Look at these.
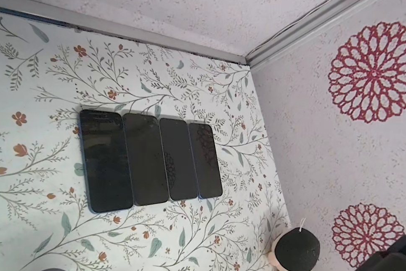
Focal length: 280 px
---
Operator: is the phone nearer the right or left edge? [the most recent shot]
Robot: left
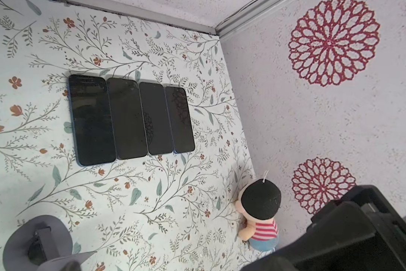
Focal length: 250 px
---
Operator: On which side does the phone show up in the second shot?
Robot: left
